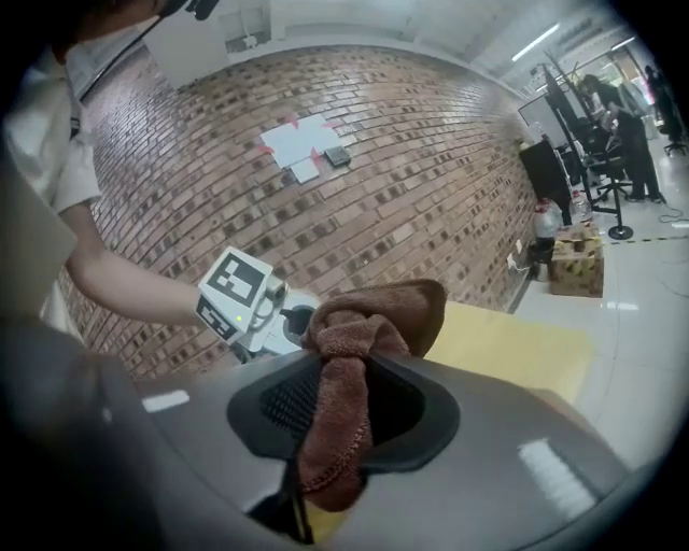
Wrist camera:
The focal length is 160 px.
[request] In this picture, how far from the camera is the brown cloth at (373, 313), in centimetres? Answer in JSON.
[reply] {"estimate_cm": 11.4}
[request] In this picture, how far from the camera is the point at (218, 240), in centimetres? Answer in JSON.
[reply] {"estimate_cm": 51.7}
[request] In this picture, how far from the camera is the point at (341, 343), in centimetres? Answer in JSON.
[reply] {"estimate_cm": 9.7}
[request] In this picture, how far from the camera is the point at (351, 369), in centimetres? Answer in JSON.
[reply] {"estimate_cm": 9.0}
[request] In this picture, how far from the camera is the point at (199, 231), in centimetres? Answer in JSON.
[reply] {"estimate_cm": 49.7}
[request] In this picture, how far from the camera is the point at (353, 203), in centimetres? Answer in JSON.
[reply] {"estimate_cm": 63.0}
